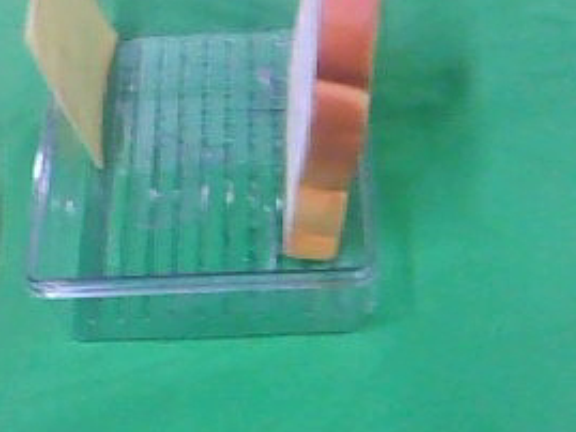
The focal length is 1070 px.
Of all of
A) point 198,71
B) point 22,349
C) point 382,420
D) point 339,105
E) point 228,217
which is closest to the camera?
point 339,105

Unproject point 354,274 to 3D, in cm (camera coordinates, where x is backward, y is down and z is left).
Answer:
(-38.2, 2.1, -2.3)

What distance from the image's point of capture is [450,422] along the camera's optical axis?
39.3cm

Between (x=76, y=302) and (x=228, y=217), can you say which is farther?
(x=228, y=217)

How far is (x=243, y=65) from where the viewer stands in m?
0.512

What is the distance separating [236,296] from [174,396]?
47 mm

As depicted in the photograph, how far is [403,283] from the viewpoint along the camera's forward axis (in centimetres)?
43.1

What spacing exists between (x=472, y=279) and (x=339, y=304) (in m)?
0.057

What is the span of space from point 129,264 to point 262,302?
7.0 cm

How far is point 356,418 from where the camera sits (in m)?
0.396

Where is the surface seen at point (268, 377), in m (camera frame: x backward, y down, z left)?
(-0.409, 0.062, 0.007)

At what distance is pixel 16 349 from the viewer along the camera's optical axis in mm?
424

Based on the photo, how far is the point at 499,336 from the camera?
414 mm

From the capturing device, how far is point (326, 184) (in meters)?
0.401

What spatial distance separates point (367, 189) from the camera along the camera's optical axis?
0.423 m

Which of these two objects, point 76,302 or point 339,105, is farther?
point 76,302

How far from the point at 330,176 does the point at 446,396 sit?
9.2cm

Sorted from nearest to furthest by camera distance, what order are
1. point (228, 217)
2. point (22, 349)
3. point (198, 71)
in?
point (22, 349) < point (228, 217) < point (198, 71)

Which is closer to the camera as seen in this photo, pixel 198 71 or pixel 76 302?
pixel 76 302

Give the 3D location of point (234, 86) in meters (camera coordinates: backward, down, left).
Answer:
(-0.503, -0.060, 0.025)

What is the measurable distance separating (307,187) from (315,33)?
6.2 cm

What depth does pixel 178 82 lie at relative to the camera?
0.508m

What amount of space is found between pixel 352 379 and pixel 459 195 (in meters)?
0.098
